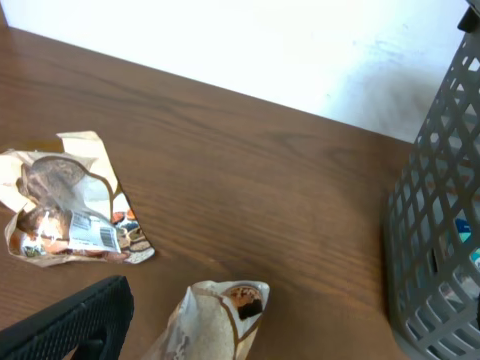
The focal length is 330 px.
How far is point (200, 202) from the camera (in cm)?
40.1
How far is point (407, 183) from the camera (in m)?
0.367
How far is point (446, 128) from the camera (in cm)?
28.7
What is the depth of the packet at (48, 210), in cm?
34.1
